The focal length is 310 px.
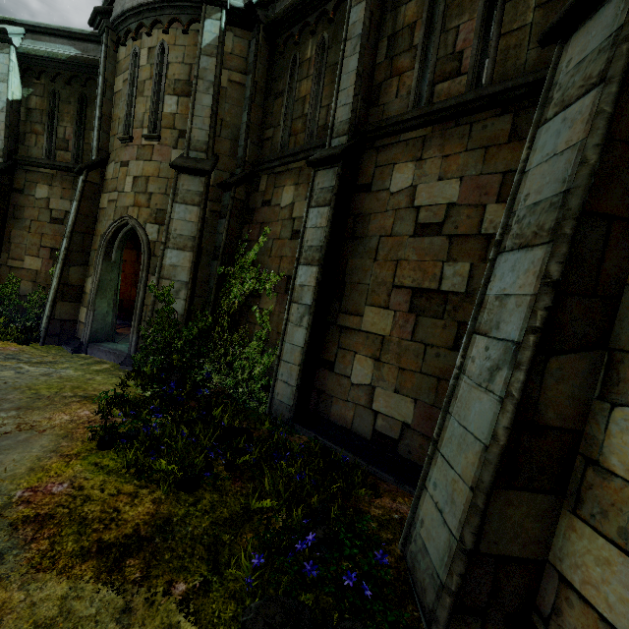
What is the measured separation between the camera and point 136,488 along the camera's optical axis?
3637 mm

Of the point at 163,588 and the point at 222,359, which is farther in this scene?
the point at 222,359

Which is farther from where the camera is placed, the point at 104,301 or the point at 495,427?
the point at 104,301

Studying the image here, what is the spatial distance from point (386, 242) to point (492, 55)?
10.1 ft

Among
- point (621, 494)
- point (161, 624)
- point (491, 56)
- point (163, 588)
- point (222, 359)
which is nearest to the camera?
point (621, 494)

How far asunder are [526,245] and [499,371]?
1.07m

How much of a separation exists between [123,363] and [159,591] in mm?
6980

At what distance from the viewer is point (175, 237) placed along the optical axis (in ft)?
26.1

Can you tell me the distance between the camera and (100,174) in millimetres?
9602

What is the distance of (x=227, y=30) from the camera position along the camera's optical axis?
329 inches

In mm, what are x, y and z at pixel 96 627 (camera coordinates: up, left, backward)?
(-2189, 1522, -2199)

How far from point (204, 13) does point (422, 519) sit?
11.5 m

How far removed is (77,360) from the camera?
27.9 ft

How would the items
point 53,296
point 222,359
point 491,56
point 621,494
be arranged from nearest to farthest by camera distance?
1. point 621,494
2. point 491,56
3. point 222,359
4. point 53,296

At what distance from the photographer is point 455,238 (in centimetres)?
477

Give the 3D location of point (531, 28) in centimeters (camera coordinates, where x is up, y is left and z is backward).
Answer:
(402, -305, -443)

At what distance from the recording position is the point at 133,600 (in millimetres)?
2414

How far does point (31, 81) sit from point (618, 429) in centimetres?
1746

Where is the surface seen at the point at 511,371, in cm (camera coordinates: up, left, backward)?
(-43, -149, -238)

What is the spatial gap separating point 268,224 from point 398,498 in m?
6.48

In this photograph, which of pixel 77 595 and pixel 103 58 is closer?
pixel 77 595

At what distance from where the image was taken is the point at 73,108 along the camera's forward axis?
36.6 ft

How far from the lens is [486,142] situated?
4.67 meters
